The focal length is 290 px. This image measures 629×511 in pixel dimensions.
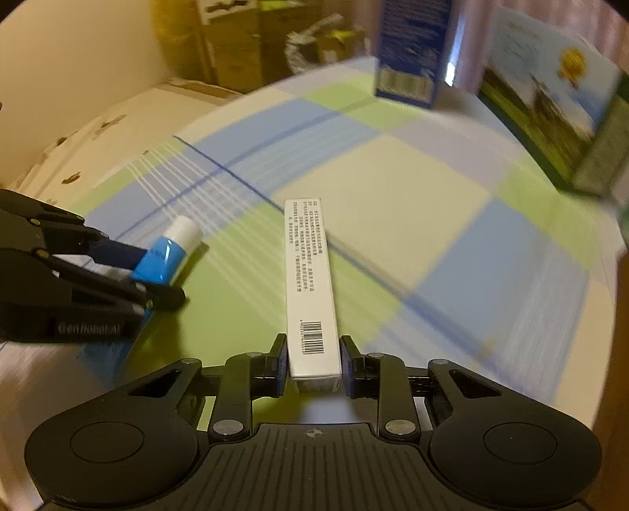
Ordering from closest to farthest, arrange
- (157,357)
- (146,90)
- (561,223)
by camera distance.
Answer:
1. (157,357)
2. (561,223)
3. (146,90)

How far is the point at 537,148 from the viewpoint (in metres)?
0.30

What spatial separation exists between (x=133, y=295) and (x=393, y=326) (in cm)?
15.2

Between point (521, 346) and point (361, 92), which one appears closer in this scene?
point (521, 346)

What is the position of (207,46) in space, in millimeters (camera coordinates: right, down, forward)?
(-420, -900, 860)

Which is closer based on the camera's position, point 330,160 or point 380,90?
point 330,160

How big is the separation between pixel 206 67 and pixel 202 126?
0.98m

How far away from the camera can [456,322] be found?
0.591ft

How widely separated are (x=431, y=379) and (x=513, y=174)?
31.6 cm

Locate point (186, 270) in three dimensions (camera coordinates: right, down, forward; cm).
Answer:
(-9.2, -0.1, 20.1)

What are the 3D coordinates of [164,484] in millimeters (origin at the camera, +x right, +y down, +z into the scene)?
(-27, 38, 38)

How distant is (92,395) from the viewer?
14.3cm

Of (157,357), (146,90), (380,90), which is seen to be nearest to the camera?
(157,357)

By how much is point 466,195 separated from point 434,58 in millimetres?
207

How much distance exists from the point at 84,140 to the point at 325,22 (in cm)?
109.1

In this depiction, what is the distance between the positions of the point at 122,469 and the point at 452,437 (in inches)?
2.65

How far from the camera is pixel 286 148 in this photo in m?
0.28

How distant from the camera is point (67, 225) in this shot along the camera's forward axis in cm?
13.8

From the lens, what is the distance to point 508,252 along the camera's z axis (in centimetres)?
21.2

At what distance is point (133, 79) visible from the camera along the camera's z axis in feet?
3.33

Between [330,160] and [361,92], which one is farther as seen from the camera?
[361,92]

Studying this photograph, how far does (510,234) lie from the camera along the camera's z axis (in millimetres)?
223

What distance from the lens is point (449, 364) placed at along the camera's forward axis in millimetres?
83
